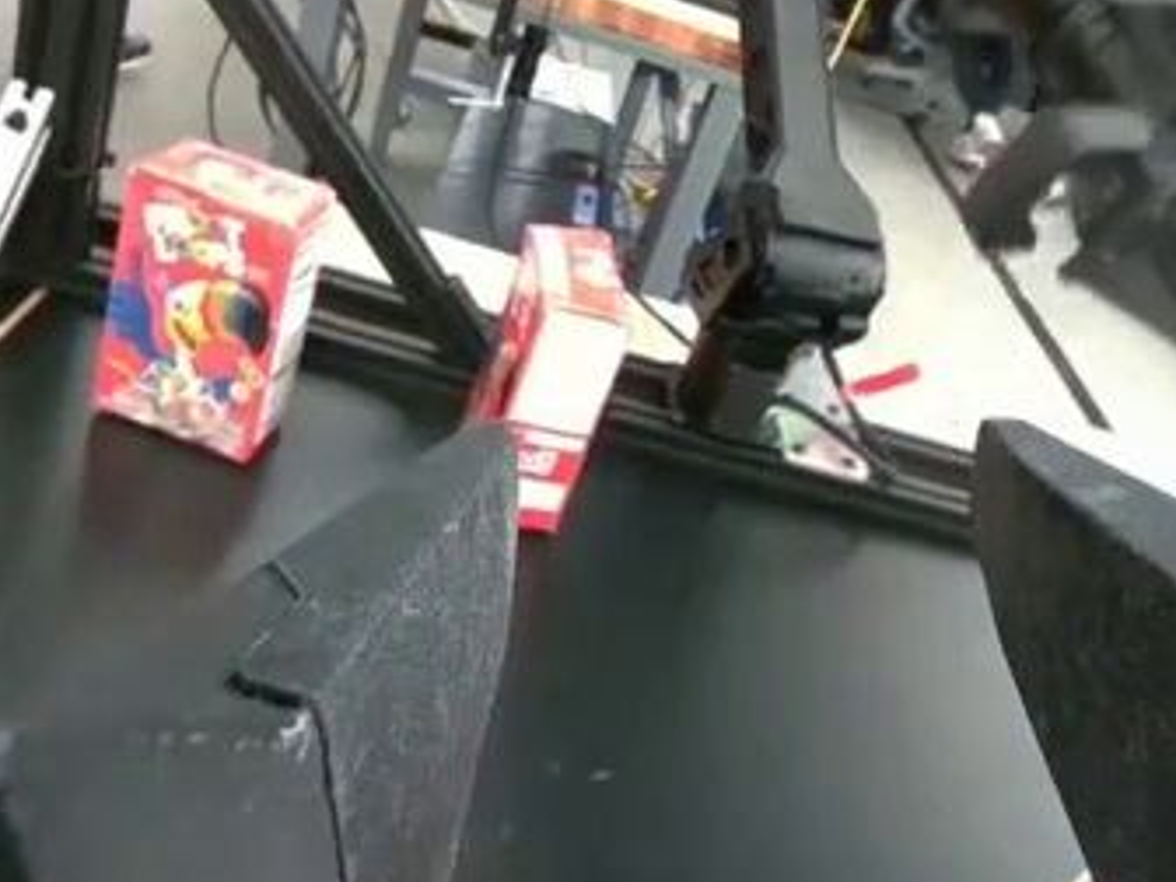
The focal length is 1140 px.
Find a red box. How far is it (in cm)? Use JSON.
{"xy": [225, 218], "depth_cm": 45.7}
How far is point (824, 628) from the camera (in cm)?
53.8
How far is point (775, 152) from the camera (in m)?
0.592
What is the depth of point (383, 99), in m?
2.493
